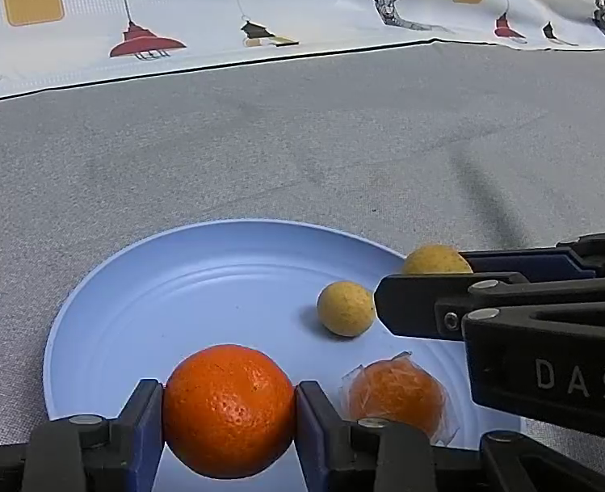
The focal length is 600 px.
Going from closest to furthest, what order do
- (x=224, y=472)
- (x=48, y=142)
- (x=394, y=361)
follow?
(x=224, y=472) < (x=394, y=361) < (x=48, y=142)

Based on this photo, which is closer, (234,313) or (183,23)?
(234,313)

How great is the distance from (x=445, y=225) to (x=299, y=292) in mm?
136

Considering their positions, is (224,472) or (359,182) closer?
(224,472)

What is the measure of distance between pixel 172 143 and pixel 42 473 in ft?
1.203

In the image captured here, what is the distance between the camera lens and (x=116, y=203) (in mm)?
355

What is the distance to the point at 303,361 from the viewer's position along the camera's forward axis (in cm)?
27.3

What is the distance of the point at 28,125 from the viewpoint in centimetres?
41.6

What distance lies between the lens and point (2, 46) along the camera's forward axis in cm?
50.8

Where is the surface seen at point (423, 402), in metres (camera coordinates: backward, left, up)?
(-0.223, -0.047, -0.060)

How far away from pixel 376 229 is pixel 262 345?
0.435 ft

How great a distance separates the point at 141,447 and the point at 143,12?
58.5 centimetres

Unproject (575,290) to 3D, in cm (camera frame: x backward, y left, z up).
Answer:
(-12.2, -6.0, -0.9)

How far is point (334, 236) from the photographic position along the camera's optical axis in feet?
1.057

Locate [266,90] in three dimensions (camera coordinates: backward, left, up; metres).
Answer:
(-0.525, 0.031, 0.139)

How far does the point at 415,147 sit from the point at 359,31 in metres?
0.300

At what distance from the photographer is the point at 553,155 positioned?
526mm

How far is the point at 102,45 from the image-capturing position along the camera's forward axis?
55.3 centimetres

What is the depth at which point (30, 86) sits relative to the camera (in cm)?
47.3

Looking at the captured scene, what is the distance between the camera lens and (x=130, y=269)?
27.5cm

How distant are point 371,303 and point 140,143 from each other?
22.3 centimetres

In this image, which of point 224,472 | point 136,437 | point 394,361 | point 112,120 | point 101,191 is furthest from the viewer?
point 112,120

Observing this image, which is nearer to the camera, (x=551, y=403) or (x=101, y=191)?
(x=551, y=403)
